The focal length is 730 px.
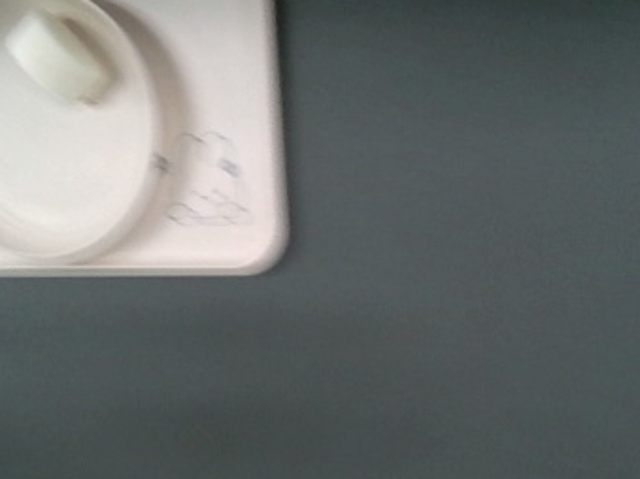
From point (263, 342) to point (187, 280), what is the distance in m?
0.073

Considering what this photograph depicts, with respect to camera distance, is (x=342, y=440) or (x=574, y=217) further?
(x=342, y=440)

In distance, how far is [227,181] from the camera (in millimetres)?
527

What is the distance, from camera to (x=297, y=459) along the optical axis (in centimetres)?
54.2

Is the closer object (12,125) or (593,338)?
(593,338)

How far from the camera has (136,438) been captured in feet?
1.882

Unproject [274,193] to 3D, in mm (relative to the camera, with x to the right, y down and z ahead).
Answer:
(-31, -32, 517)

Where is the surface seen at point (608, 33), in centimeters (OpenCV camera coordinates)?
(18.0, -12.8, 45.6)

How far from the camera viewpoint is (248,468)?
553mm

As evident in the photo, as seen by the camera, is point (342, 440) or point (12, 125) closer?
point (342, 440)

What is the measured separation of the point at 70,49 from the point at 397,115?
0.766ft

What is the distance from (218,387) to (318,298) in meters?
0.107

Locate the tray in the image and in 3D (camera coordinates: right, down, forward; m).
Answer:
(242,65), at (-0.053, -0.119, 0.513)

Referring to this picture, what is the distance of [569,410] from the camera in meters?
0.488

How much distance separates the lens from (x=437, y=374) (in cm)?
50.7

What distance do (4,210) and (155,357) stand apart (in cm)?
16.4

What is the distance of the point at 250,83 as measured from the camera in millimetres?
513

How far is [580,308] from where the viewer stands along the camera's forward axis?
478mm
